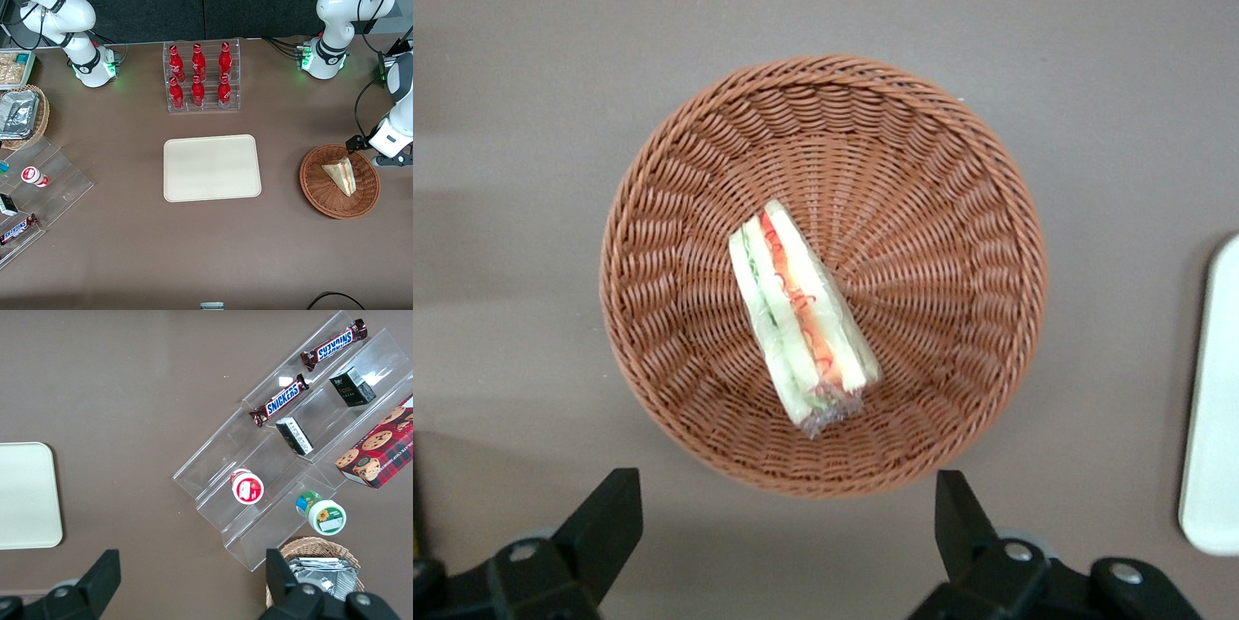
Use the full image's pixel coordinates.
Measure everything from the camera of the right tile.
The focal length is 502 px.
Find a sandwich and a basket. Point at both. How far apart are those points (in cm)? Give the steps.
Sandwich: pixel (799, 317), depth ≈ 29.4 cm
Basket: pixel (671, 387), depth ≈ 36.7 cm
Difference across the image ≈ 11.1 cm
Depth difference = 36.7 - 29.4 = 7.3 cm
Total distance = √(difference across the image² + depth difference²) = √(11.1² + 7.3²) = 13.3 cm
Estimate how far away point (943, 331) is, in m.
0.377
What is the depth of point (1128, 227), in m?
0.371
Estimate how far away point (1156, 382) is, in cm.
39.4
